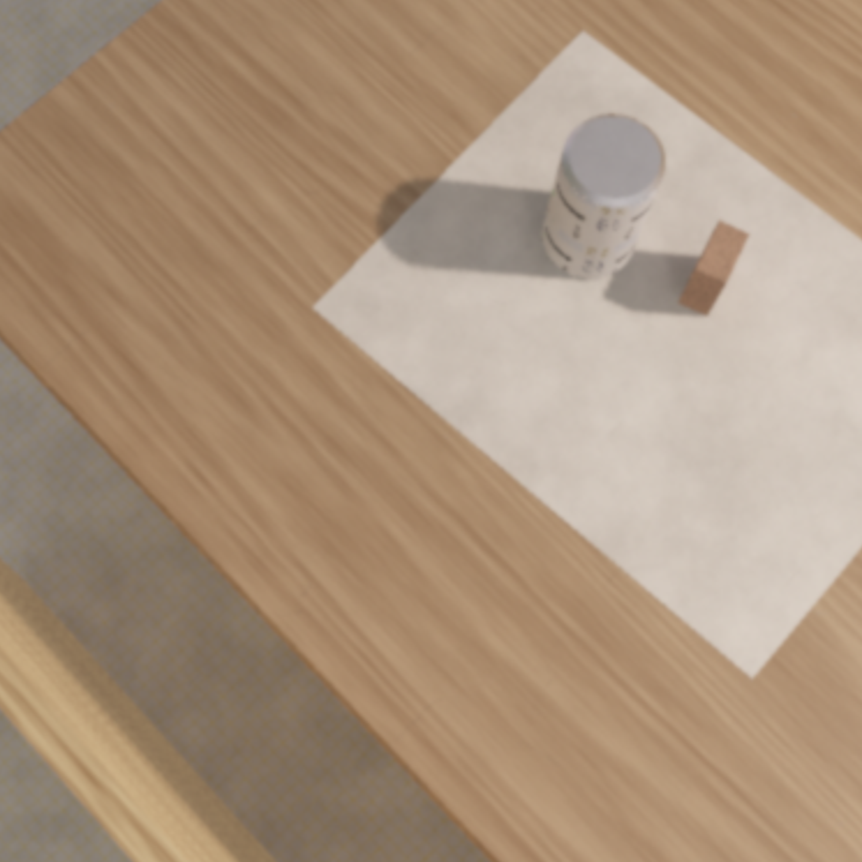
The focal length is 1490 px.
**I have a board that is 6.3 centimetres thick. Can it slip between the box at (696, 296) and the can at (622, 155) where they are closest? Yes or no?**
No.

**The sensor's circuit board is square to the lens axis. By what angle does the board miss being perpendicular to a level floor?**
Roughly 72°.

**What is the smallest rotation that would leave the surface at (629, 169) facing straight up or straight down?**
Roughly 0°.

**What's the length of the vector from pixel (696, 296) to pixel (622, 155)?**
Roughly 13.1 centimetres.

